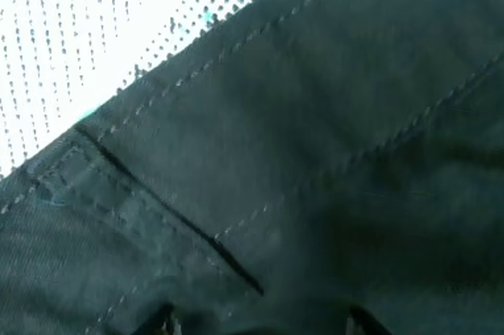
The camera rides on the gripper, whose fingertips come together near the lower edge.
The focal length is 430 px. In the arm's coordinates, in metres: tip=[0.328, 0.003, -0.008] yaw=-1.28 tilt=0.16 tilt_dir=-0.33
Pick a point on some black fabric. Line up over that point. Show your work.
Black fabric: at (399, 153)
Going straight down, the gripper lands at: (259, 313)
Error right in the picture ≈ 0.030 m
Error up in the picture ≈ 0.038 m
Picture right, in the arm's axes = (cos(yaw), sin(yaw)) = (cos(-1.28), sin(-1.28)) = (0.287, -0.958)
Picture up, in the arm's axes = (-sin(yaw), cos(yaw)) = (0.958, 0.287)
Move = error right * picture right + error up * picture up = 0.030 * (0.287, -0.958) + 0.038 * (0.958, 0.287) = (0.045, -0.018) m
Target = tip + move = (0.328, 0.003) + (0.045, -0.018) = (0.373, -0.015) m
Distance to move = sqrt(0.045^2 + (-0.018)^2) = 0.048 m
Lined up already (within 0.02 m)? 0.048 >= 0.02, so no
